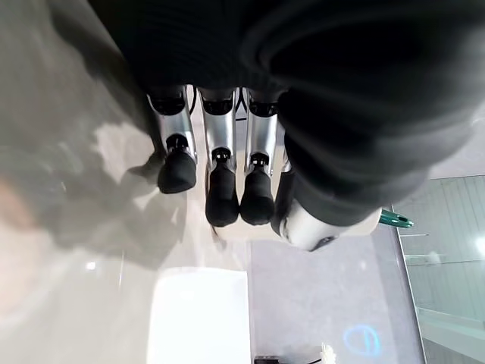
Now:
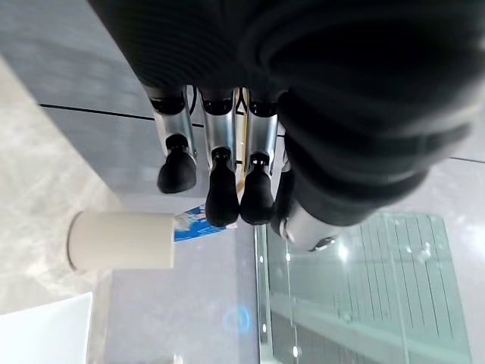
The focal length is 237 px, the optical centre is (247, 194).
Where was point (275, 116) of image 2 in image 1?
on the gripper
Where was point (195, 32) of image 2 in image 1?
on the gripper
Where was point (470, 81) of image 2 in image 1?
on the gripper
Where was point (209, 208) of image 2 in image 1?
on the gripper
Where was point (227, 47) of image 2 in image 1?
on the gripper
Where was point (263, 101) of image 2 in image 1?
on the gripper
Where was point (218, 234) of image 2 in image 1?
hidden
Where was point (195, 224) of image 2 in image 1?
hidden
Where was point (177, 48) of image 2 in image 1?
on the gripper
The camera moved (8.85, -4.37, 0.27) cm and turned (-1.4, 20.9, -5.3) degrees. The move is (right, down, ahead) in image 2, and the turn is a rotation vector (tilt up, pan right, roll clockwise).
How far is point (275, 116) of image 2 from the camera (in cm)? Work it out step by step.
In image 1: it moves with the camera, so can't triangulate
Depth: about 12.6 cm
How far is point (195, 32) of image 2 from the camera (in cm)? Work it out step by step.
In image 1: it moves with the camera, so can't triangulate
Depth: about 6.0 cm
